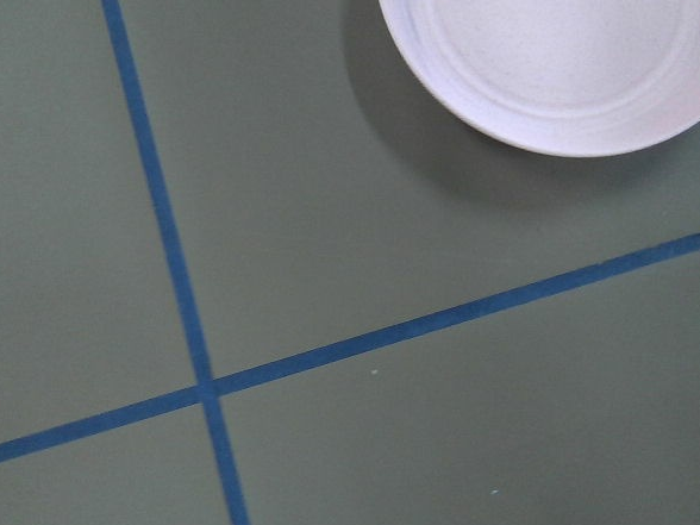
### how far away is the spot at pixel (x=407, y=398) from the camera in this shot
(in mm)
About 314 millimeters.

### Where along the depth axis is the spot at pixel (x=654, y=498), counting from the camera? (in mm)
That's 311 millimeters.

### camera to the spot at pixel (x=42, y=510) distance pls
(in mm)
I'd estimate 305 millimeters.

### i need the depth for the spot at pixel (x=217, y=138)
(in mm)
Roughly 325 millimeters from the viewpoint.

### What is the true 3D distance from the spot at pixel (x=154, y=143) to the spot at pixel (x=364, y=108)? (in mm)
My estimate is 124 millimeters.

